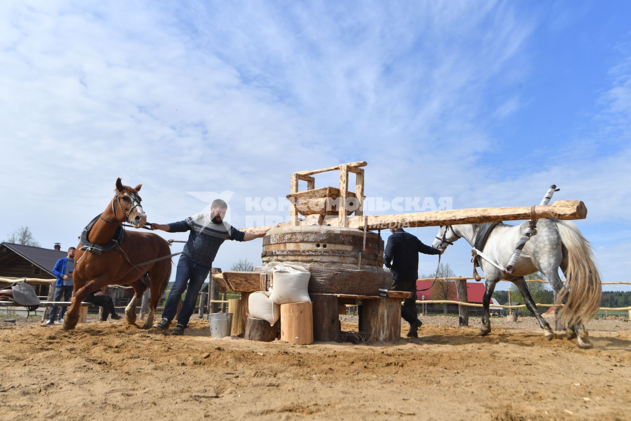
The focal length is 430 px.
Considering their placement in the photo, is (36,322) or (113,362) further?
(36,322)

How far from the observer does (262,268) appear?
18.8 feet

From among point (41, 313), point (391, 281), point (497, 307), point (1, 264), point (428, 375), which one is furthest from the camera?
point (1, 264)

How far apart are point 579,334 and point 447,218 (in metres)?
2.27

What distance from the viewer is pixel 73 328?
5379mm

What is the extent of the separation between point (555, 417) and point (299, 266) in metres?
3.25

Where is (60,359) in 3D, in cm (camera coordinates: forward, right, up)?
(364, -213, -125)

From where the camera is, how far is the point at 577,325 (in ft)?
18.2

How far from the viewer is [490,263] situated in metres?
7.00

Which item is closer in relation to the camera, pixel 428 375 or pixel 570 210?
pixel 428 375

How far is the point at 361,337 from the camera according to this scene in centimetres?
546

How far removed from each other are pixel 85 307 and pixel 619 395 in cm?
685

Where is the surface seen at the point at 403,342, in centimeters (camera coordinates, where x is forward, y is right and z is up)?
(545, 111, -167)

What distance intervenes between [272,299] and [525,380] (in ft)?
8.92

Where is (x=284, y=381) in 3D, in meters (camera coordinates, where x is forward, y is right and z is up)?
(3.14, -0.22, -1.24)

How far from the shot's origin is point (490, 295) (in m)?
6.99

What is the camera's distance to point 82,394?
2.68m

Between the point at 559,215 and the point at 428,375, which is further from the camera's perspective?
the point at 559,215

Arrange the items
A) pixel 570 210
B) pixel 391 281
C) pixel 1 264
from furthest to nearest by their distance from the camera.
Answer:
pixel 1 264 → pixel 391 281 → pixel 570 210

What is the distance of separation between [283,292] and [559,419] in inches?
121

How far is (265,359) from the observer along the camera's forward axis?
3842mm

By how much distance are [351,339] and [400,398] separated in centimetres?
264

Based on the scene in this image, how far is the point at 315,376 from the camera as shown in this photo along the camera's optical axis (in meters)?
3.31
